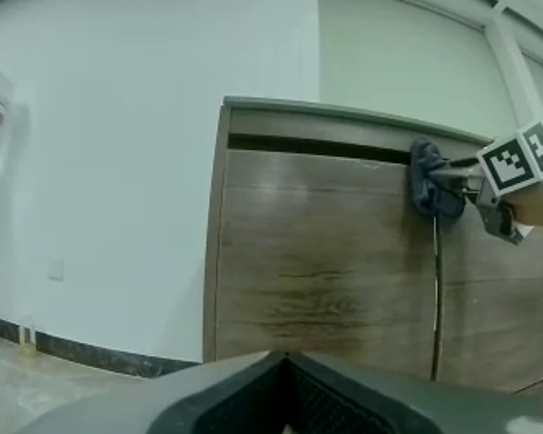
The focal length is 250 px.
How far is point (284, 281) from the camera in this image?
0.35 m

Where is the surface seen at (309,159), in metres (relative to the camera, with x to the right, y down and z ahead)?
(0.060, -0.093, 0.393)

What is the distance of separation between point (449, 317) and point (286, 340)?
0.29m

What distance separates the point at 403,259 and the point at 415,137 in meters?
0.23

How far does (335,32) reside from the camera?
132.5 cm

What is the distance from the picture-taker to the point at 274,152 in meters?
0.39

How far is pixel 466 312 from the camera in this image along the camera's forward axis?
356 mm

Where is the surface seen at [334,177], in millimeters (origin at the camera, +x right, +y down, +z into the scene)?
(100, -64, 390)

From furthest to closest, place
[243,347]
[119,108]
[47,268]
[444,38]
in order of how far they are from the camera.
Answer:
1. [444,38]
2. [119,108]
3. [47,268]
4. [243,347]

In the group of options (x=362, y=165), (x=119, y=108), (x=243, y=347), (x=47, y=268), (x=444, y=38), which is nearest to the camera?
(x=243, y=347)

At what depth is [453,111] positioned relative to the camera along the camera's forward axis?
125.6cm

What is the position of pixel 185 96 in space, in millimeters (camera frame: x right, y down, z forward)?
(-364, -515, 985)

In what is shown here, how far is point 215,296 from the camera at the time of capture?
343 mm

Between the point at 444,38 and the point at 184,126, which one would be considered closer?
the point at 184,126

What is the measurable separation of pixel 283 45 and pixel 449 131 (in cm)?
97.1

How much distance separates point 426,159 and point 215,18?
1282 mm

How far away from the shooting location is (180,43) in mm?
1045

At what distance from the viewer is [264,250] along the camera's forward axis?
360 millimetres

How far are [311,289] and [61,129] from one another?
4.246 ft

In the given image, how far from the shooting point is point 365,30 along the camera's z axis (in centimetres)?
133.6

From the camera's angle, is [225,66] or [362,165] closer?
[362,165]

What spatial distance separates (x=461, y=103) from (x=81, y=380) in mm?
2345

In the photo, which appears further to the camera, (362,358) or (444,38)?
(444,38)
